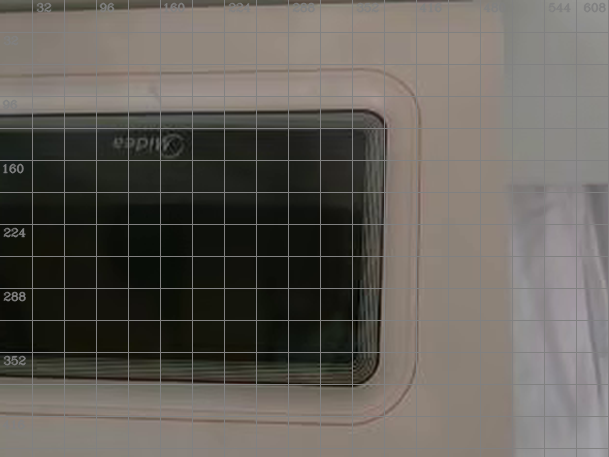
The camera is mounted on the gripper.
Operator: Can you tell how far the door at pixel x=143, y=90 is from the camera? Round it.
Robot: Somewhere near 38 centimetres.
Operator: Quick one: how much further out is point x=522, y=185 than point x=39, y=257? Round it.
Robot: by 32 centimetres
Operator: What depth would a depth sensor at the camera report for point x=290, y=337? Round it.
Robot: It's 33 centimetres away.
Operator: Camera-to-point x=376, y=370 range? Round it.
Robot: 31 centimetres or so.
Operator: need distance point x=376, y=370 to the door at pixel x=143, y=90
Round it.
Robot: Approximately 18 centimetres.
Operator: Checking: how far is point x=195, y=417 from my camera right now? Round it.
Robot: Depth: 32 centimetres.
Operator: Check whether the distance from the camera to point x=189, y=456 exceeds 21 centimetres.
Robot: yep
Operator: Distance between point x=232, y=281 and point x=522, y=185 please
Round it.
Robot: My estimate is 42 centimetres.
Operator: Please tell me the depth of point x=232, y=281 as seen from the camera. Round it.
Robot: Approximately 34 centimetres.
